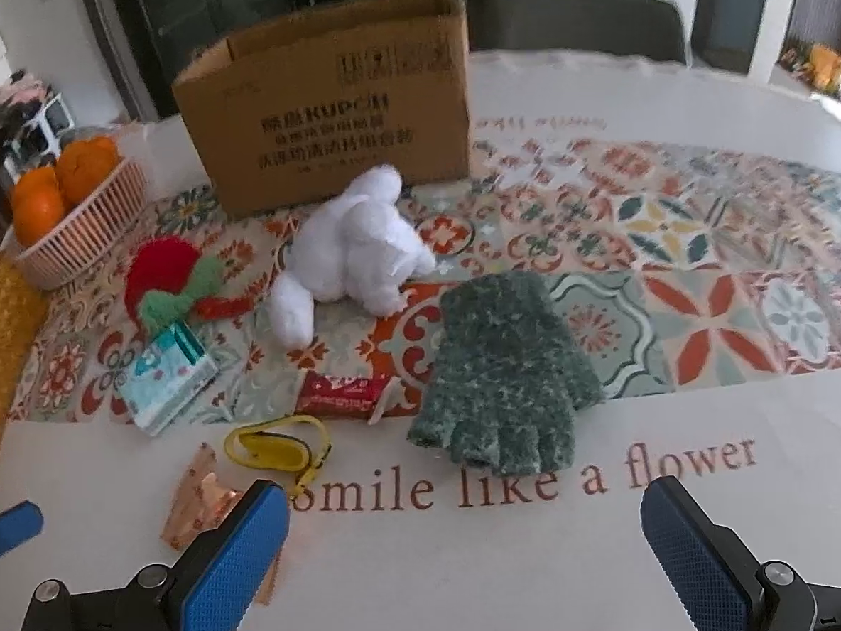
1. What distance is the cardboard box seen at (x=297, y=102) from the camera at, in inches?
Approx. 10.8 inches.
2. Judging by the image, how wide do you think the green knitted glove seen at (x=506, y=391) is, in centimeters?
Approx. 9.3 centimeters.
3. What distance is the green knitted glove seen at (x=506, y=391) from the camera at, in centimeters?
Approx. 21.6 centimeters.
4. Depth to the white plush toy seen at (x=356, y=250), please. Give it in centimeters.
Approx. 25.7 centimeters.
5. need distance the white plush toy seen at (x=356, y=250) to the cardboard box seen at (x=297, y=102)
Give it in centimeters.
Approx. 14.2 centimeters.
